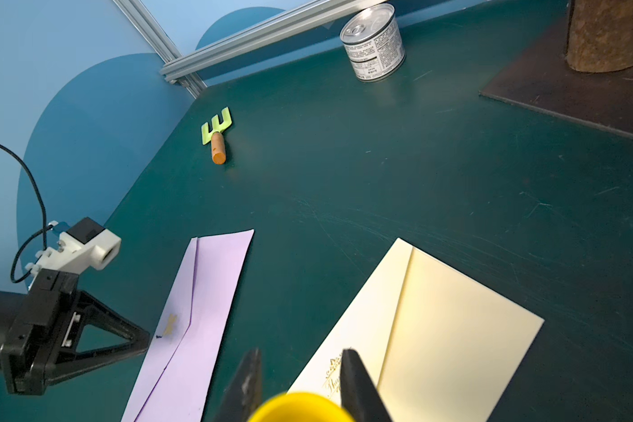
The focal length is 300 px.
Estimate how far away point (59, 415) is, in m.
0.367
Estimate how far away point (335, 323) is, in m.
0.262
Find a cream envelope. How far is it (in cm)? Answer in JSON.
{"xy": [440, 336], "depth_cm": 21.8}
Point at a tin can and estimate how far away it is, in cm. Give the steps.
Location: (370, 38)
Endpoints: (362, 11), (388, 74)
Size in the image = √((388 - 362)² + (74 - 11)²) = 68 px
Real size ≈ 9.8 cm
Depth = focal length × real size / size in the image = 300 × 9.8 / 68 = 43.2 cm
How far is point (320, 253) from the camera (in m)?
0.314
